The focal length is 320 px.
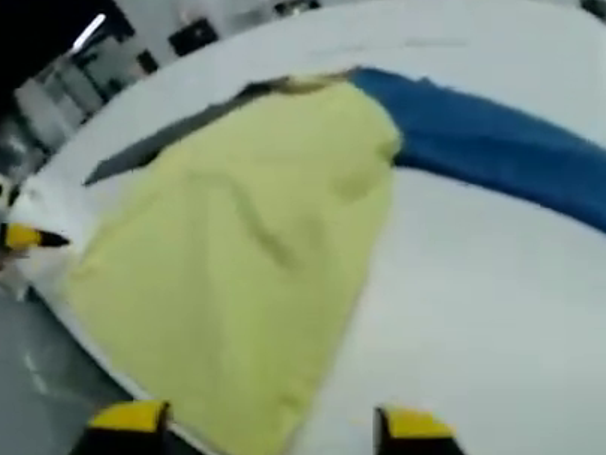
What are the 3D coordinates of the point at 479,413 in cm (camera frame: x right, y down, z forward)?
(8.5, 8.2, 11.0)

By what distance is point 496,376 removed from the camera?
118mm

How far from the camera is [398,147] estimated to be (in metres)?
0.251

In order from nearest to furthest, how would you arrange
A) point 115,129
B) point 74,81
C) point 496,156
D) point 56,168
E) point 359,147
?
point 496,156 < point 359,147 < point 115,129 < point 56,168 < point 74,81

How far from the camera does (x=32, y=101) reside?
12.523ft

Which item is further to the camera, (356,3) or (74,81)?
(74,81)

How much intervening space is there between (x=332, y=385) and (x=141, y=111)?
35.97 inches

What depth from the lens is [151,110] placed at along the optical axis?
28.81 inches

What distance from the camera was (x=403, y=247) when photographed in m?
0.188

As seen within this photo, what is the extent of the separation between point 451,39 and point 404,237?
1.393 ft

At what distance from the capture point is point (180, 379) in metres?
0.172

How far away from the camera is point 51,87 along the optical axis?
4.045m

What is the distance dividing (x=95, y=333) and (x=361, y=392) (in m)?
0.237

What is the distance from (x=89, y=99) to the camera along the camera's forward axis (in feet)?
15.460

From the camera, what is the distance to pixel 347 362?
0.493ft

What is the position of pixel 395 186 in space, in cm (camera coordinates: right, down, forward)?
(6.9, -3.1, 22.5)

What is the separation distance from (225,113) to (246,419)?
425 mm

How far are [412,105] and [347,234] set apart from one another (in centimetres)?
17.6

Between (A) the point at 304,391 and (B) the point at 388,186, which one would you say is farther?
(B) the point at 388,186

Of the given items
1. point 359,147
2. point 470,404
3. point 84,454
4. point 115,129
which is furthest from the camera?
point 115,129

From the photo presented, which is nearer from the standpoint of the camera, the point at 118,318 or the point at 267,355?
the point at 267,355

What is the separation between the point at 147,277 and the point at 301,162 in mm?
172

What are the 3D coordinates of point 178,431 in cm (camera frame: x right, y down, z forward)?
(-7.1, 12.0, 14.6)
